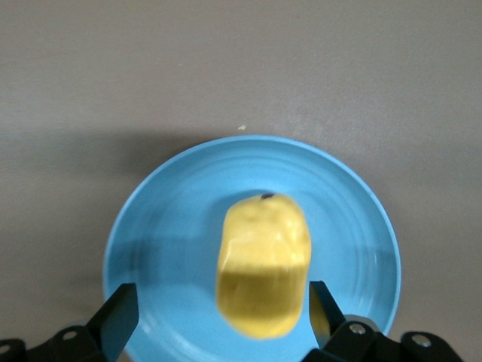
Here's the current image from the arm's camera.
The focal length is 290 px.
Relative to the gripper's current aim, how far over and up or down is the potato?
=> 0.9 inches right, 0.5 inches up
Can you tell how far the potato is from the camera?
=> 6.6 inches
